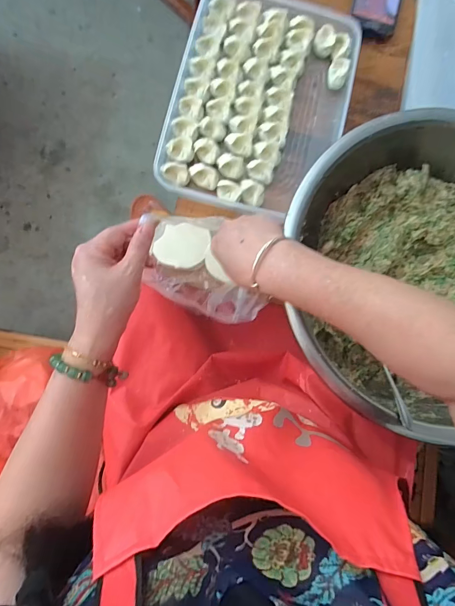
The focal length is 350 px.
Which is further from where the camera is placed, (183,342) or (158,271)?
(183,342)

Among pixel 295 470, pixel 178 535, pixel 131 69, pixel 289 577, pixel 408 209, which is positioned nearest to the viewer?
pixel 289 577

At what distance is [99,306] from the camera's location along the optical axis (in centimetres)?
32.5

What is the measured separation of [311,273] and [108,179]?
96.0 cm

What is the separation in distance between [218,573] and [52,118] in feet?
4.202

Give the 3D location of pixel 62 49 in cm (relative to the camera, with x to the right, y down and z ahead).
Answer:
(-52.3, -80.4, 115.6)

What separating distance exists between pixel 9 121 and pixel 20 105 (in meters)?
0.062

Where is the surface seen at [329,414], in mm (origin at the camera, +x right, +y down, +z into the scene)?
(148, 162, 509)

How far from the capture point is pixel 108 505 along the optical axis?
0.257 m

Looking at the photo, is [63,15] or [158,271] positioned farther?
[63,15]

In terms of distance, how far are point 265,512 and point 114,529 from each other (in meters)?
0.103

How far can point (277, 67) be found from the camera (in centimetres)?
55.5

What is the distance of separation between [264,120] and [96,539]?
55.9cm

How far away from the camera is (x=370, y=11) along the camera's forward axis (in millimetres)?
584

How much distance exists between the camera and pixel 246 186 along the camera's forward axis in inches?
20.30

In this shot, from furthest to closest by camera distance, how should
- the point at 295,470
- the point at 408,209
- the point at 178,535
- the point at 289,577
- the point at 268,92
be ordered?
the point at 268,92, the point at 408,209, the point at 295,470, the point at 178,535, the point at 289,577

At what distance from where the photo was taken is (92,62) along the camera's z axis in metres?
1.167

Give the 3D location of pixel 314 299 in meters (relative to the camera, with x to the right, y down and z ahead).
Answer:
(0.079, -0.003, 0.321)

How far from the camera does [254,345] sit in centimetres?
62.4

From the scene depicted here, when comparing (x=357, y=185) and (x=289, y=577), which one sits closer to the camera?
(x=289, y=577)

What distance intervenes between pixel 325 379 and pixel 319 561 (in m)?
0.198

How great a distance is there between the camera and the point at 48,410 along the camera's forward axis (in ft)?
1.060

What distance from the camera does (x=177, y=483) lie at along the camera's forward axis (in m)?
0.235
